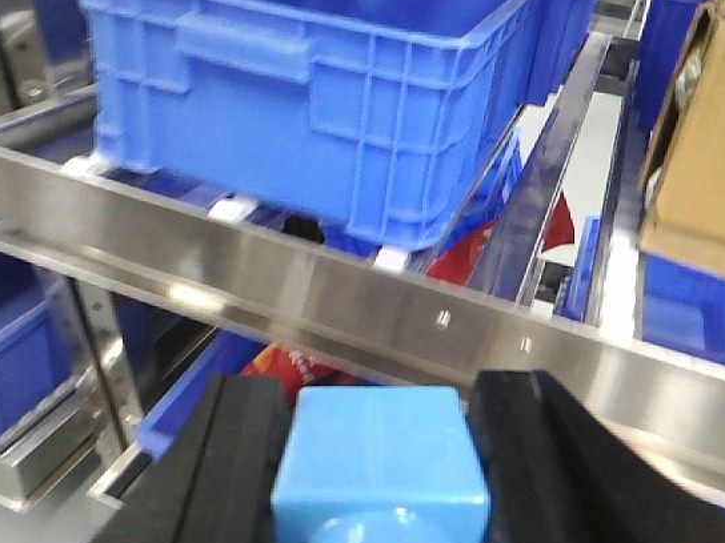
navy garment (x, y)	Not in this picture.
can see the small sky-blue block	Yes.
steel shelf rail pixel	351,312
